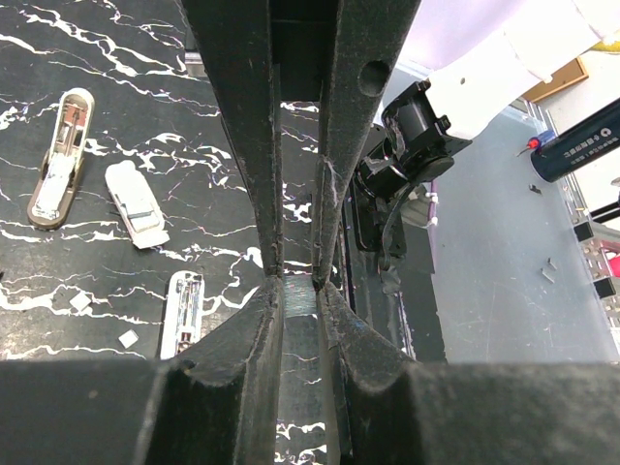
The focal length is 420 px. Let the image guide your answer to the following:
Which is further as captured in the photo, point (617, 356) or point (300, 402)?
point (617, 356)

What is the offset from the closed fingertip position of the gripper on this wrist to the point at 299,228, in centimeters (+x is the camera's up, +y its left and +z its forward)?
(2.4, 0.7, 31.0)

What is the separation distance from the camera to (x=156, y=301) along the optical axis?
353 millimetres

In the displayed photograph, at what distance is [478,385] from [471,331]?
0.534m

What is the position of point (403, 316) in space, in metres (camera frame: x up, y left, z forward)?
(-0.095, -0.106, 0.477)

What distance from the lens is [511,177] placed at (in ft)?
2.394

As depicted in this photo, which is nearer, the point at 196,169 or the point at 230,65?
the point at 230,65

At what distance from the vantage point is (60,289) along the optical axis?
1.055 feet

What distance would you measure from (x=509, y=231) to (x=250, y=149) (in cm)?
62.5

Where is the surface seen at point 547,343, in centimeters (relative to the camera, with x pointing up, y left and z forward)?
(-15.6, -33.4, 58.5)

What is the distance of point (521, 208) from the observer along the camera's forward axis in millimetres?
702

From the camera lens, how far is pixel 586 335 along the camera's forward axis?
0.640 m

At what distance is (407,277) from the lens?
1.655 ft

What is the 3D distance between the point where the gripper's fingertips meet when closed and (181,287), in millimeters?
234

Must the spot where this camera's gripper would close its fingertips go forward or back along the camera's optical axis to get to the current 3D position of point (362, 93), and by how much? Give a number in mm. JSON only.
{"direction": "back", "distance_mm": 33}

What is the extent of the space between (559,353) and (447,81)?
42.8 cm

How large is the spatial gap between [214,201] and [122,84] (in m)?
0.156

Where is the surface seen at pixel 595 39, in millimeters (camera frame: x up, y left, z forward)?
(156, -231, 338)

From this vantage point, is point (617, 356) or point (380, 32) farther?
point (617, 356)

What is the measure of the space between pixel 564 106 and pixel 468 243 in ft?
7.643

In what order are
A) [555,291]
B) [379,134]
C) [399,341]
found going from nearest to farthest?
[399,341], [379,134], [555,291]

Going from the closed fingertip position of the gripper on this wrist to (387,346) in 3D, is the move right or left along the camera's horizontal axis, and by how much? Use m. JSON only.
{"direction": "right", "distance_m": 0.020}

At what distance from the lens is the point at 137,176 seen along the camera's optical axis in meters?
0.376

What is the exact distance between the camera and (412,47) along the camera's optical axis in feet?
2.346

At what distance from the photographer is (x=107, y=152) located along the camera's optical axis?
388 mm

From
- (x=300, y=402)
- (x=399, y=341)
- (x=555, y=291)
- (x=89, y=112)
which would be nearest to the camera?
(x=89, y=112)

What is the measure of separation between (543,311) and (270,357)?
2.089 ft
